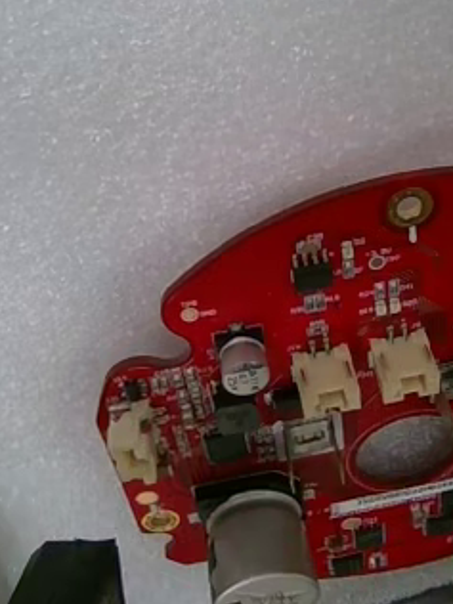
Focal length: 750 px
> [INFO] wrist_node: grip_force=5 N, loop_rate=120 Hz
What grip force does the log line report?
The log line reports a grip force of 5 N.
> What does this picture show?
A red circuit board with various electronic components lies on a pale, foam-like surface.
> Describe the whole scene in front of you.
A red circuit board with a curved edge lies on a light grey, slightly sparkly surface that looks like foam. It carries cream-coloured connectors, silver cylindrical capacitors and many small chips, and part of it runs out of the frame. A dark object, possibly part of your gripper, shows at the lower left.
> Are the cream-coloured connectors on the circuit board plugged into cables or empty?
They have no cables plugged into them.
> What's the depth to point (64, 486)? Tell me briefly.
Somewhere near 13.2 centimeters.
